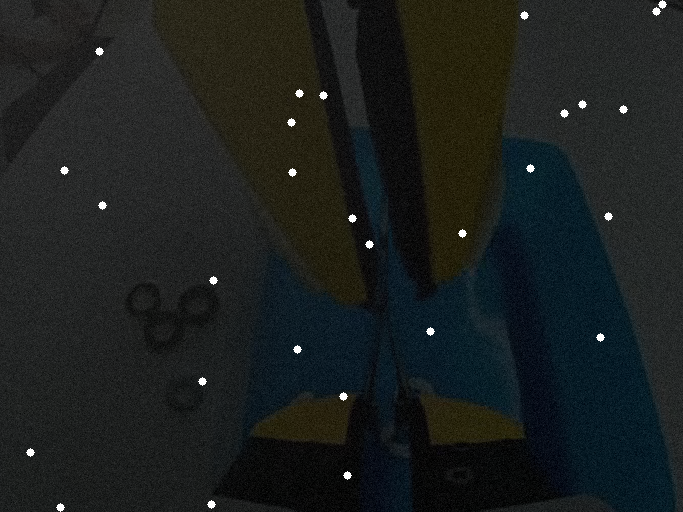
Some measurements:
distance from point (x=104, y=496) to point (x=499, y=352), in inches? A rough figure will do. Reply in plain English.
The segment joining point (x=104, y=496) and point (x=499, y=352) has a length of 7 inches.
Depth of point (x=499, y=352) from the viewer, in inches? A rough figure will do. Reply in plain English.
As far as I can tell, point (x=499, y=352) is 7 inches from the camera.
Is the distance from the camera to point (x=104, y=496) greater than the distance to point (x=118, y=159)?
Nope
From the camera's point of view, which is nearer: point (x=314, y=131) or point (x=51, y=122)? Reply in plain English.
For point (x=314, y=131) versus point (x=51, y=122), closer to the camera is point (x=314, y=131).
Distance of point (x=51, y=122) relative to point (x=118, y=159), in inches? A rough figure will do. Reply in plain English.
Between point (x=118, y=159) and point (x=51, y=122), the distance is 4 inches.
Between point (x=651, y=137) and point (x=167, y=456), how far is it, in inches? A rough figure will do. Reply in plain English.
The 3D distance between point (x=167, y=456) and point (x=651, y=137) comes to 15 inches.
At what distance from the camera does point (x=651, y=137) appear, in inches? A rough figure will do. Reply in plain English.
The depth of point (x=651, y=137) is 11 inches.
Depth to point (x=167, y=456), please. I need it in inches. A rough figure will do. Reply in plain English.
In this image, the depth of point (x=167, y=456) is roughly 6 inches.
